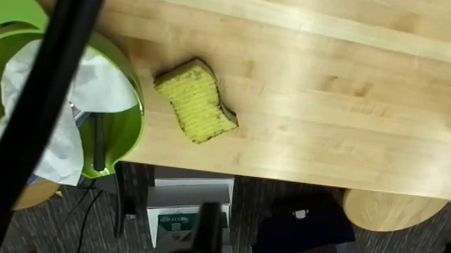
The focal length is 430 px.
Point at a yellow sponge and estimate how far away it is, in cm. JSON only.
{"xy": [186, 84], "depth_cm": 53.1}
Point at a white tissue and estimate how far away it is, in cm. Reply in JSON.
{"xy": [102, 92], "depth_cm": 47.6}
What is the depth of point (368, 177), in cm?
73.0
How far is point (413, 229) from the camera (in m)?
2.66
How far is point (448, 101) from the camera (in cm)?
63.8
